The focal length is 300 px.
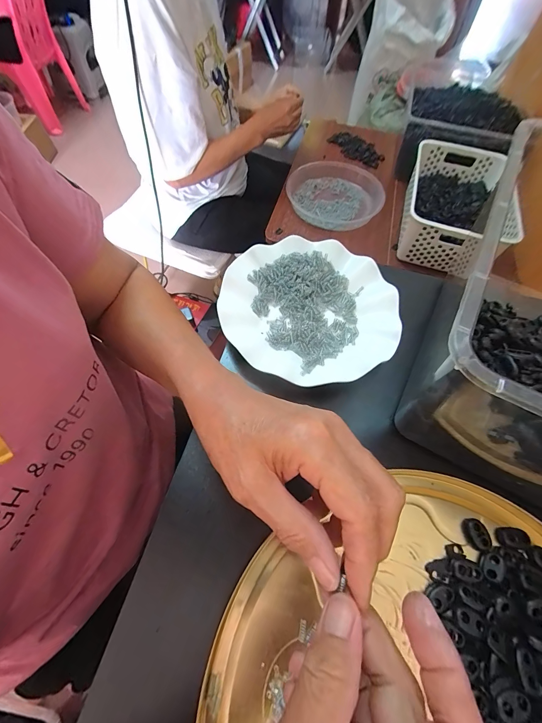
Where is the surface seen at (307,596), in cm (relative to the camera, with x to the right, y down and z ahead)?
(3.2, 20.9, 27.0)

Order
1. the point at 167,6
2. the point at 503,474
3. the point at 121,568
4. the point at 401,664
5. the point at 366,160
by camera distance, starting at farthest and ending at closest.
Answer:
the point at 366,160 > the point at 167,6 > the point at 121,568 > the point at 503,474 > the point at 401,664

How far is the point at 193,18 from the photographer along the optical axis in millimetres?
634

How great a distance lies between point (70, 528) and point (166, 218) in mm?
841

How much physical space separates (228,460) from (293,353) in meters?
0.157

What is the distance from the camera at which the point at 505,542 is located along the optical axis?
23.4 centimetres

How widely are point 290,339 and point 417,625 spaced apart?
22.8 centimetres

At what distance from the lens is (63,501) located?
22.0cm

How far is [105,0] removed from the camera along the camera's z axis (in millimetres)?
551

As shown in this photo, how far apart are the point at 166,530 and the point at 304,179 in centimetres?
86.1

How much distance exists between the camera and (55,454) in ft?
0.654

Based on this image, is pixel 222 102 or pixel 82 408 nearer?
pixel 82 408

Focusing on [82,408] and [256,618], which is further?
[256,618]

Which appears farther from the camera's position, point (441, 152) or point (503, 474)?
point (441, 152)

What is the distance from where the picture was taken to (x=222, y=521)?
387mm

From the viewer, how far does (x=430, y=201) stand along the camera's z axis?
678 millimetres

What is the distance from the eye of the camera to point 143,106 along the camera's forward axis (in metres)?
0.625

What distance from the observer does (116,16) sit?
549 mm

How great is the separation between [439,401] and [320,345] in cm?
12.6

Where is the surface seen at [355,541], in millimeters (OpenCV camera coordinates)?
(39, 83, 139)

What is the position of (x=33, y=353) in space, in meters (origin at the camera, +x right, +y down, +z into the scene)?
(-0.136, -0.005, 0.173)

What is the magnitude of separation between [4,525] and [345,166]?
97.4cm

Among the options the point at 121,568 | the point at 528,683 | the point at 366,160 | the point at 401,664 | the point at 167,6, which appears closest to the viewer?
the point at 401,664
